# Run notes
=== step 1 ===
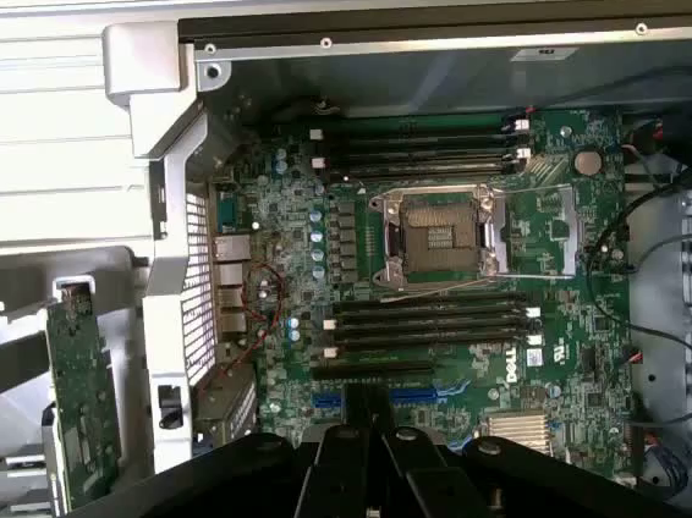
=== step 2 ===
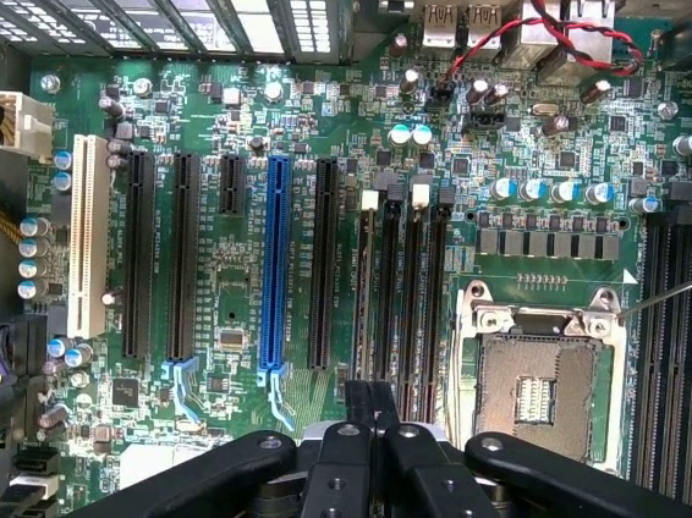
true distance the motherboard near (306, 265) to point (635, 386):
0.155 meters.
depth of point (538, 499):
0.094 meters.
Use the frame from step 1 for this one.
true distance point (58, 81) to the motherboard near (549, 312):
0.422 meters.
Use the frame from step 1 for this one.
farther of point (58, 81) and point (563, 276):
Point (58, 81).
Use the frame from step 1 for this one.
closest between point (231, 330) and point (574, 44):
Point (574, 44).
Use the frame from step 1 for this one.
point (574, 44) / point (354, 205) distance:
0.179 meters.
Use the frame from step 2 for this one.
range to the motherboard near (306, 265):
0.213 meters.
